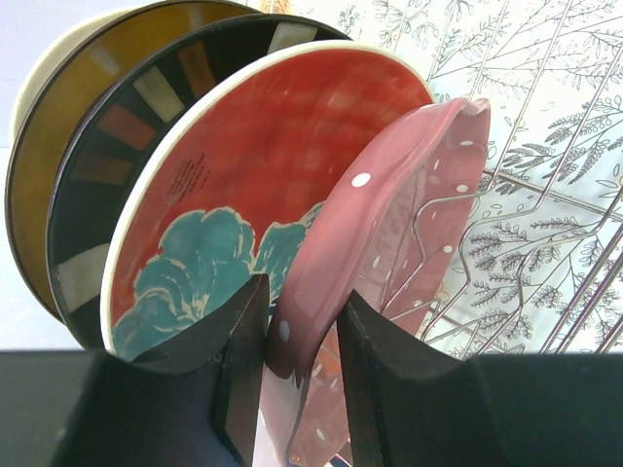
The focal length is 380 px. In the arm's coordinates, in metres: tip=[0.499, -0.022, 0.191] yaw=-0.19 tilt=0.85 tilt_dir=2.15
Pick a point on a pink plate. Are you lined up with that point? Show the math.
Pink plate: pixel (360, 245)
Going straight down, the gripper lands at: (390, 237)
Gap right in the image ≈ 0.033 m (measured parallel to the ground, though from here the point appears left of the landing spot)
Gap up in the image ≈ 0.026 m (measured parallel to the ground, though from here the point appears below the landing spot)
Image right, in the arm's axes = (cos(yaw), sin(yaw)) = (cos(-0.19), sin(-0.19)) = (0.982, -0.189)
Image up, in the arm's axes = (-sin(yaw), cos(yaw)) = (0.189, 0.982)
Move = gap right × image right + gap up × image up = 0.033 × (0.982, -0.189) + 0.026 × (0.189, 0.982) = (0.037, 0.019) m
Target = tip + move = (0.499, -0.022) + (0.037, 0.019) = (0.536, -0.003) m
Distance to move = √(0.037² + 0.019²) = 0.042 m
Lined up (within 0.02 m)? 0.042 ≥ 0.02, so no
